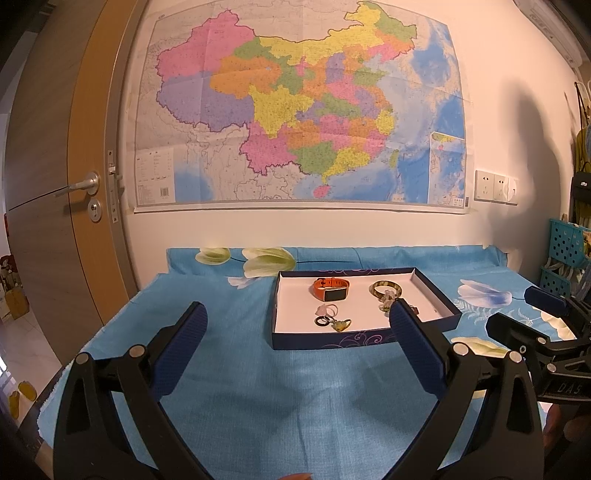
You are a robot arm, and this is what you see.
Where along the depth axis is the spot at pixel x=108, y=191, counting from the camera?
Maybe 14.4 inches.
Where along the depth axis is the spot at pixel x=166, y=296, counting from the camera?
Maybe 14.9 inches.
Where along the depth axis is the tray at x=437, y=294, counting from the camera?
Maybe 14.0 inches.
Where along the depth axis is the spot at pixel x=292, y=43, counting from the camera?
Maybe 15.5 inches.
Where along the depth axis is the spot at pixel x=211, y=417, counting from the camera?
Maybe 6.6 inches.
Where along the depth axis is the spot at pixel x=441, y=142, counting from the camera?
Maybe 18.3 inches.
